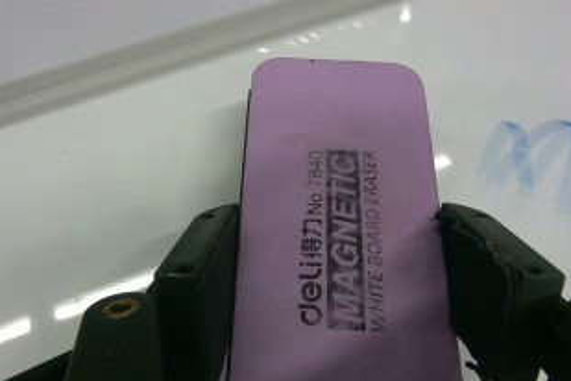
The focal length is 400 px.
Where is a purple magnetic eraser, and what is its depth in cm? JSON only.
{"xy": [346, 376], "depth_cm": 7.7}
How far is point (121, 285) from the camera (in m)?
0.118
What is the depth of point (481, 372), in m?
0.074
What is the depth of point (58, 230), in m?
0.124
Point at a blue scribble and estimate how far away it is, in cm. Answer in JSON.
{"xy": [536, 147], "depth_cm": 14.3}
